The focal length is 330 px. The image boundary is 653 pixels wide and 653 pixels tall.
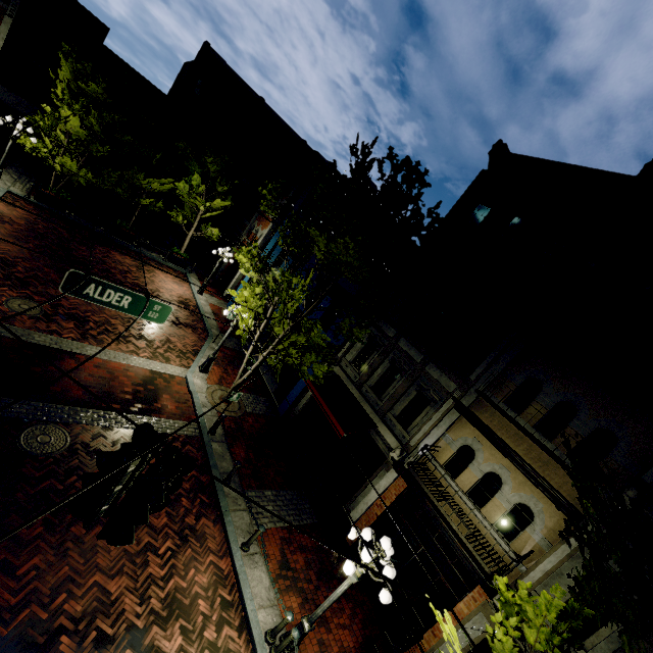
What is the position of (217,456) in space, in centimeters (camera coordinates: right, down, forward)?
(-360, 430, 1080)

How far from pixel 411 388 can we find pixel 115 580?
9.55 m

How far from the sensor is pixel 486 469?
955cm

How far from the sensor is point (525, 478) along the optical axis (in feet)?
29.1

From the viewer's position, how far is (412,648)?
29.7 ft

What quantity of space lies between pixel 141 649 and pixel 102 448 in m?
4.59

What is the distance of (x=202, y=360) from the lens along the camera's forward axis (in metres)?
15.0

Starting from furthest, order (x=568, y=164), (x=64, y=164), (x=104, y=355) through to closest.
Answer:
(x=64, y=164) → (x=104, y=355) → (x=568, y=164)

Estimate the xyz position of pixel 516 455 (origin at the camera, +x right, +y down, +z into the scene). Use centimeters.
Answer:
(525, 356, 902)

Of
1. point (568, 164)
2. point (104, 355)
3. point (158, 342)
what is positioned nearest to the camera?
point (568, 164)

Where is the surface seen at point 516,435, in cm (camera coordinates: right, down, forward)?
(545, 311, 934)

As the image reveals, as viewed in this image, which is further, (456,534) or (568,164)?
(568,164)

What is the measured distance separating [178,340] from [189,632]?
36.9 feet

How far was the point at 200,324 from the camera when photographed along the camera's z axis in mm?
18219

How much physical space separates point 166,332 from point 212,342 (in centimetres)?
238

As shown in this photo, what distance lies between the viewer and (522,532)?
8.66 m

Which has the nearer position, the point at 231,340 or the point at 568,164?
the point at 568,164

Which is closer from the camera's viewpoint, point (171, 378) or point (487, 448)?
point (487, 448)

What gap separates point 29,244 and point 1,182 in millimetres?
6266

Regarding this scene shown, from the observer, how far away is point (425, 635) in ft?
29.3

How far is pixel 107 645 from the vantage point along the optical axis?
576cm

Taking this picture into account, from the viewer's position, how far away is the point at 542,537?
8.24m

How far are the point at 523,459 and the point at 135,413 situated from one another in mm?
11565
